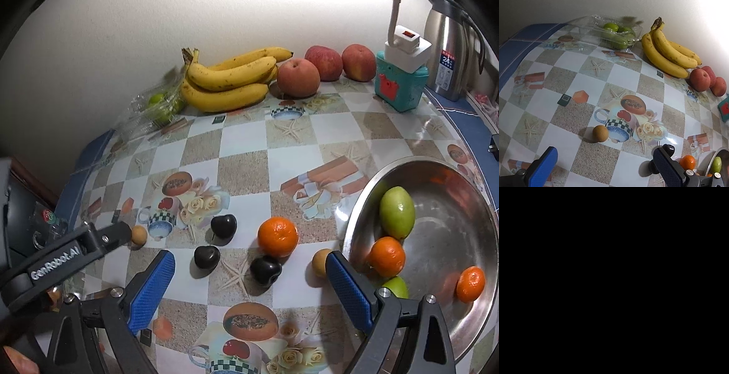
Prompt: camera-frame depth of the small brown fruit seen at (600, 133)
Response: 16.4 centimetres.

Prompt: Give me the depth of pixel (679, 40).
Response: 33.9 centimetres.

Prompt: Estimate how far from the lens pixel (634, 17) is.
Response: 34.4 centimetres.

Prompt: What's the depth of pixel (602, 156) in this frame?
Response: 16.4 centimetres.

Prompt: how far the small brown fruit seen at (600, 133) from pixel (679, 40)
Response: 40.6 centimetres.

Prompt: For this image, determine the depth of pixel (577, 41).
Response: 32.1 centimetres.

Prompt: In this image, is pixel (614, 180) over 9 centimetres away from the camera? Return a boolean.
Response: True

